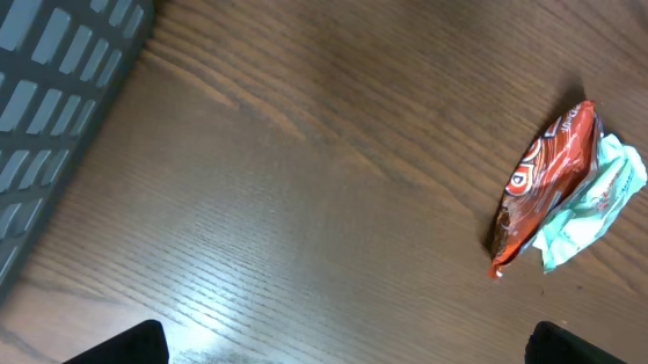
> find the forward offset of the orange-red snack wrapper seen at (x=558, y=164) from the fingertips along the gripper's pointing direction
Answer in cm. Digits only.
23
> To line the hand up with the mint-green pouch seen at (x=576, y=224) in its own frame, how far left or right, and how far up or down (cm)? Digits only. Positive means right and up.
[19, -7]
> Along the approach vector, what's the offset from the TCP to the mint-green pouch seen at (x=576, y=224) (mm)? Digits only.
195
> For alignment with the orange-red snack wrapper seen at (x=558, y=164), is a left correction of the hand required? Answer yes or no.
No.
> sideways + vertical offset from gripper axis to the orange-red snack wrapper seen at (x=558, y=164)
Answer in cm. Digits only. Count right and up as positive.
[18, -3]
